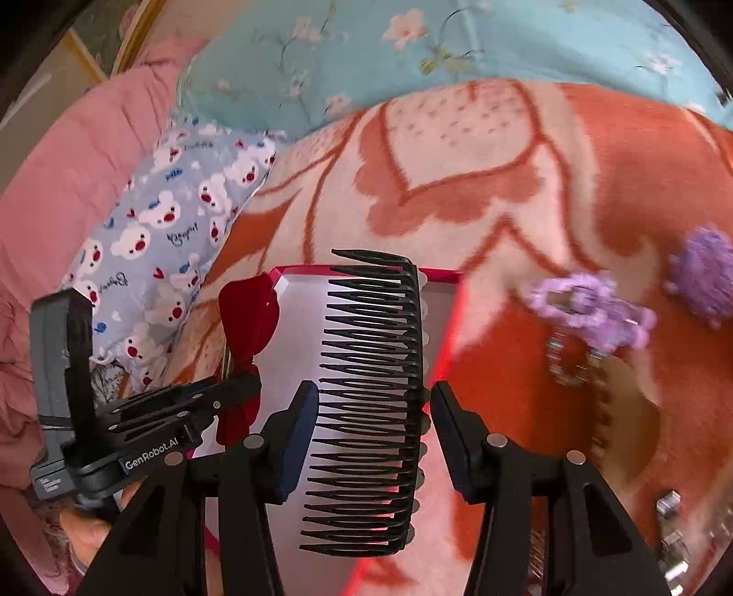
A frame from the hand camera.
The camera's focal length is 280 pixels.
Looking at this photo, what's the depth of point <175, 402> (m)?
It's 0.161 m away.
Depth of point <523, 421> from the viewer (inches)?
Close to 6.2 in.
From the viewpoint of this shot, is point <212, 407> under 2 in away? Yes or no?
No.
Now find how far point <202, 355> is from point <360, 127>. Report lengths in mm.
Straight line: 397 mm.
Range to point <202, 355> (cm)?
Point <202, 355> sits about 33.4 cm away.
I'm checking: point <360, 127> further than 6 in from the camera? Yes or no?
Yes.
